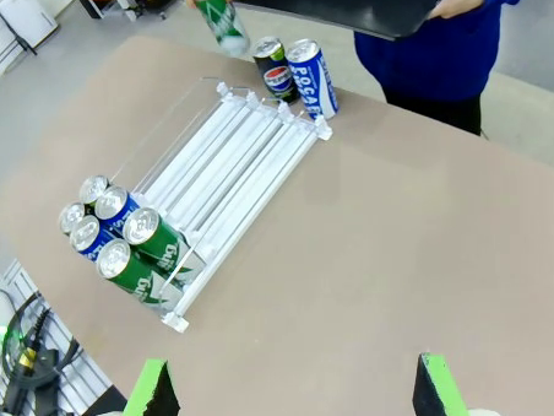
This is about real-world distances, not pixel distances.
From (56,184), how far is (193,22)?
2102 millimetres

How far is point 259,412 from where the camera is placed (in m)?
0.51

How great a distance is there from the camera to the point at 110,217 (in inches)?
21.96

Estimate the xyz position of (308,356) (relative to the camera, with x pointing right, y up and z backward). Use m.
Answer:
(0.037, -0.182, -0.526)

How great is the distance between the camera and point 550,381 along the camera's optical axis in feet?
1.35

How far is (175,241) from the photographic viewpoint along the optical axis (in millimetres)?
557

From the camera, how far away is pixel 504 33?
1872mm

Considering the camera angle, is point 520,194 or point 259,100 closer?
point 520,194

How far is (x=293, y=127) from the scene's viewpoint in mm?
719

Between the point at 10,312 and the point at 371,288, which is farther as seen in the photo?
the point at 10,312

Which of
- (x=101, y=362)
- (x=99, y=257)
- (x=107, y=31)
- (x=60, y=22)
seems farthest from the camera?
(x=60, y=22)

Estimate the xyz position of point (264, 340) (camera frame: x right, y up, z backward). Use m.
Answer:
(-0.018, -0.169, -0.554)

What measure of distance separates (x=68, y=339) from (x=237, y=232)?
0.49m

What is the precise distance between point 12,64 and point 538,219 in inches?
171.59

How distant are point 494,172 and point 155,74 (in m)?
0.73

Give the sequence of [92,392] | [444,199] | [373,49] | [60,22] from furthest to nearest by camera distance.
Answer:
[60,22]
[373,49]
[92,392]
[444,199]

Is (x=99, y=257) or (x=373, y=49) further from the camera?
(x=373, y=49)

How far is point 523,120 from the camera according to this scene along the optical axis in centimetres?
160.9

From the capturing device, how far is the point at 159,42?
102.2cm

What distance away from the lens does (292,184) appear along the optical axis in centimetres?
66.6

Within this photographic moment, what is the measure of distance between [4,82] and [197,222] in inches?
147.27

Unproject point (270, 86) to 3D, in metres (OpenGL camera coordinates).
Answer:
(-0.013, 0.201, -0.722)

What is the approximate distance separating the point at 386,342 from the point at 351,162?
27.2 cm
